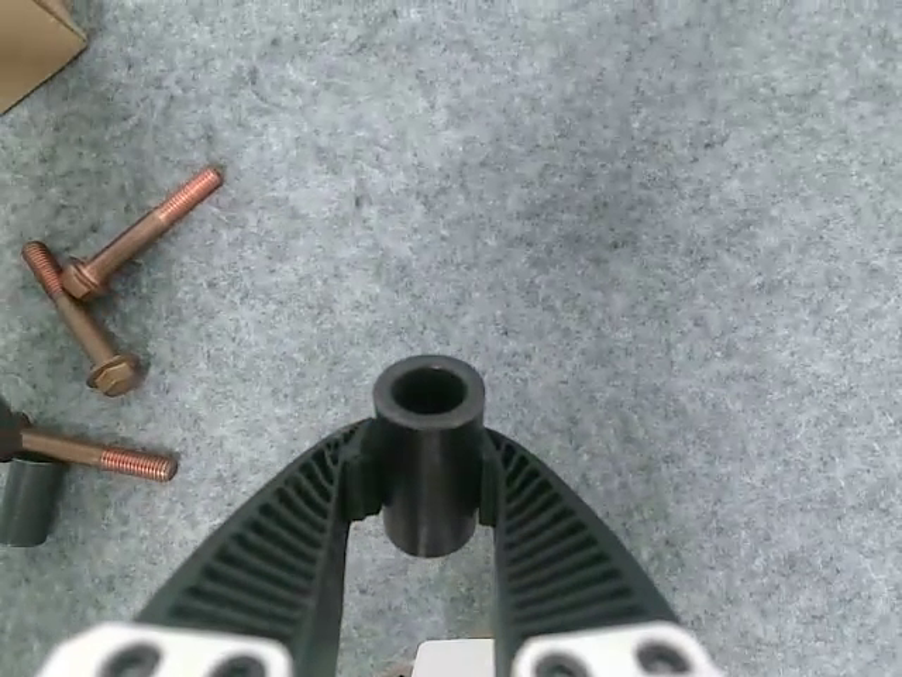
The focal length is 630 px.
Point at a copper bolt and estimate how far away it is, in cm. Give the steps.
Location: (86, 278)
Opposite edges: (68, 290), (220, 185)
Span in the image = √((220 − 68)² + (290 − 185)²) = 185 px
Actual span ≈ 7.3 cm
Depth = focal length × actual span ÷ span in the image = 630 × 7.3 ÷ 185 = 24.9 cm
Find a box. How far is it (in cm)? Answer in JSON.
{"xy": [42, 38], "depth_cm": 25.5}
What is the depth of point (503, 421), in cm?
25.8
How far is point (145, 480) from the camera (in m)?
0.263
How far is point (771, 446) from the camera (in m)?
0.253
